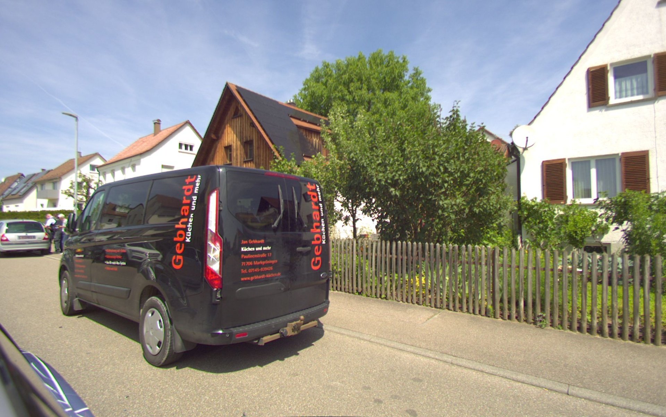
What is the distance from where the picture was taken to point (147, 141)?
37669 millimetres

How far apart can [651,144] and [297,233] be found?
11420 mm

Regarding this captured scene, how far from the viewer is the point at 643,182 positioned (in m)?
9.79

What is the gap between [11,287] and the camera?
7.45 metres

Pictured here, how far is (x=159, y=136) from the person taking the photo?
36.3 m

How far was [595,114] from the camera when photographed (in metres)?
10.6

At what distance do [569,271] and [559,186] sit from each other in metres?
8.13

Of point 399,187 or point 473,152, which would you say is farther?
point 399,187

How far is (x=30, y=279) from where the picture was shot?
8493 mm

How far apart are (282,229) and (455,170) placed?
3779mm

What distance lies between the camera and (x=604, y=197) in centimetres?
1064

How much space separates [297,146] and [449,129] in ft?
46.9

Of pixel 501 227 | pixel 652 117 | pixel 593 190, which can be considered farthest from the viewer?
pixel 593 190

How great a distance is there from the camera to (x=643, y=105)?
32.4 feet

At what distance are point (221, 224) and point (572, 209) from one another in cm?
1156

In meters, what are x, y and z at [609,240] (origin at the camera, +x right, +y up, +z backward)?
(8.37, -0.97, -10.27)

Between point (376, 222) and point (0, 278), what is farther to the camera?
point (0, 278)

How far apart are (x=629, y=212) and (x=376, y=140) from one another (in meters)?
6.87

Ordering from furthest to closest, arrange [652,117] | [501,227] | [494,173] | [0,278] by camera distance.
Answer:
[652,117], [0,278], [501,227], [494,173]

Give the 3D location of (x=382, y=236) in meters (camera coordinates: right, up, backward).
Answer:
(1.17, -0.61, -7.39)

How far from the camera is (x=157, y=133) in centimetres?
3701

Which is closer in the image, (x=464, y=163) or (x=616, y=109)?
(x=464, y=163)

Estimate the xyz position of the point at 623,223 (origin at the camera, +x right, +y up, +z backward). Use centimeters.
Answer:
(788, -42, -922)
